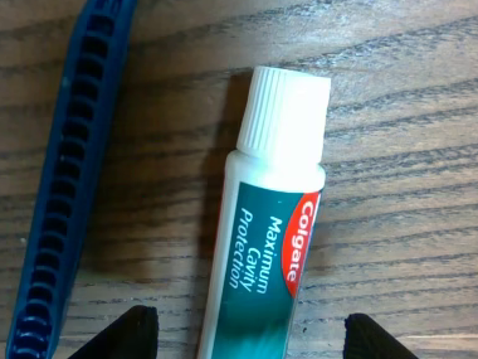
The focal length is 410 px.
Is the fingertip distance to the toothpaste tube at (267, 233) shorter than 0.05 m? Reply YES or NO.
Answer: YES.
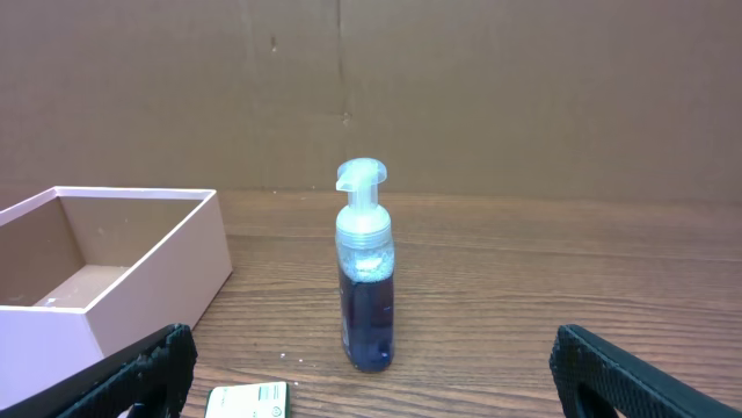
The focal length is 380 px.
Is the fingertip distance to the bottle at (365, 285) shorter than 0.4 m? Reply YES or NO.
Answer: YES.
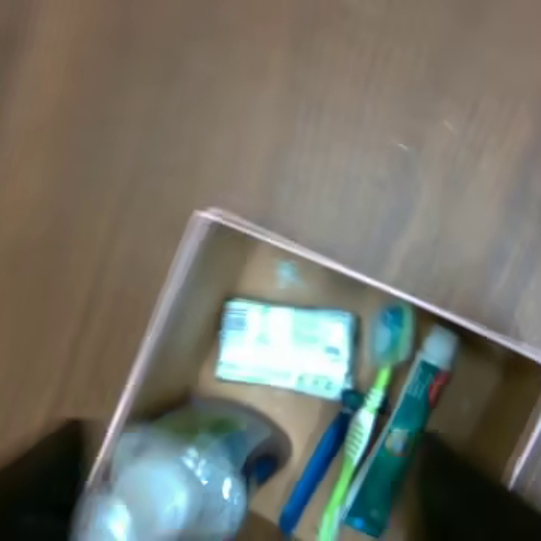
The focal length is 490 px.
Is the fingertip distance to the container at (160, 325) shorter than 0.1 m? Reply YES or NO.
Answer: NO.
